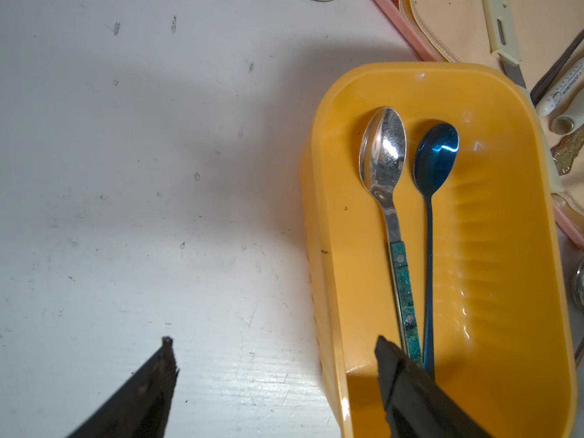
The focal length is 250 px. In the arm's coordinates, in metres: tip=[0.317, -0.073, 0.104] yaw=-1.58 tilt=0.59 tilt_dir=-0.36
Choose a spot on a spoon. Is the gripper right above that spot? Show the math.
Spoon: pixel (439, 145)
Going straight down, the gripper lands at: (247, 294)
Gap right in the image ≈ 0.153 m
Gap up in the image ≈ 0.109 m
Image right, in the arm's axes = (cos(yaw), sin(yaw)) = (cos(-1.58), sin(-1.58)) = (-0.009, -1.000)
Image up, in the arm's axes = (-sin(yaw), cos(yaw)) = (1.000, -0.009)
Move = gap right * image right + gap up * image up = 0.153 * (-0.009, -1.000) + 0.109 * (1.000, -0.009) = (0.108, -0.154) m
Target = tip + move = (0.317, -0.073) + (0.108, -0.154) = (0.425, -0.227) m
Length of the move = sqrt(0.108^2 + (-0.154)^2) = 0.188 m
Lined up (within 0.02 m)? 0.188 >= 0.02, so no
